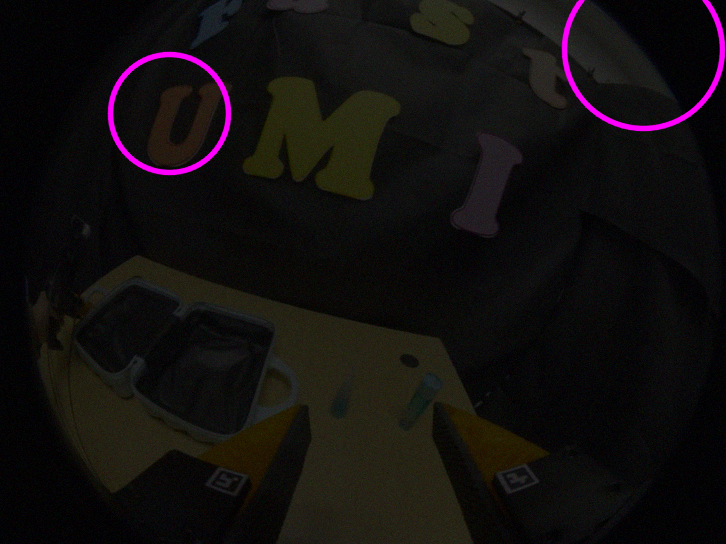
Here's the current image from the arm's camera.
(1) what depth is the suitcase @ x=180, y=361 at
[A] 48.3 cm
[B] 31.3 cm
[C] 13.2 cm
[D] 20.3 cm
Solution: [A]
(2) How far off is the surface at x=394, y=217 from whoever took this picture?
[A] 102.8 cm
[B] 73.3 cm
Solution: [B]
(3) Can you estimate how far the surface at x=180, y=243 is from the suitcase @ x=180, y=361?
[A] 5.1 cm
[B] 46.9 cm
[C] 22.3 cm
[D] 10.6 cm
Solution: [B]
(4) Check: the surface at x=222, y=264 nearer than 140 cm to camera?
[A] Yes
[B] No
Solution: [A]
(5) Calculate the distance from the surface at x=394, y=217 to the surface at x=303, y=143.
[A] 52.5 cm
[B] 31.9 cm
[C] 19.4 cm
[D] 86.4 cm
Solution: [B]
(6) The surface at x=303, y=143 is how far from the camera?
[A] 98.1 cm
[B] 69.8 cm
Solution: [B]
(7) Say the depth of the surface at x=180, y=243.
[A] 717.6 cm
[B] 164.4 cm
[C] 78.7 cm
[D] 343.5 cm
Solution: [C]
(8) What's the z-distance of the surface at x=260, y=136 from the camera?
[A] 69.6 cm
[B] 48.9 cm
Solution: [A]
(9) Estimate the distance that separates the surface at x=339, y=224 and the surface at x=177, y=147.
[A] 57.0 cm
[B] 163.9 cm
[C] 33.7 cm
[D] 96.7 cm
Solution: [A]
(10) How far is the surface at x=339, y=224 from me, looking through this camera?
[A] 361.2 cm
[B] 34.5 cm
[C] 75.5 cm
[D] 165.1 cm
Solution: [C]
